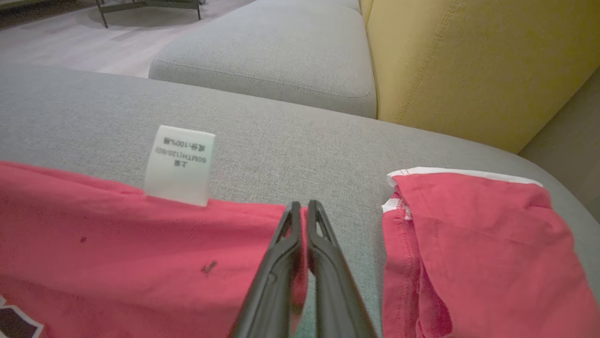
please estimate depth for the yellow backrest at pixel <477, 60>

Its depth is about 380mm.

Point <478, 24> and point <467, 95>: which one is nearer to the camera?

The nearer one is point <478, 24>.

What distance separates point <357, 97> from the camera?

It's roughly 529mm from the lens.

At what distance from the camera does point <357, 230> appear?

The camera is 202mm from point <357, 230>.

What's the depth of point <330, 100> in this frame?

Approximately 525mm.

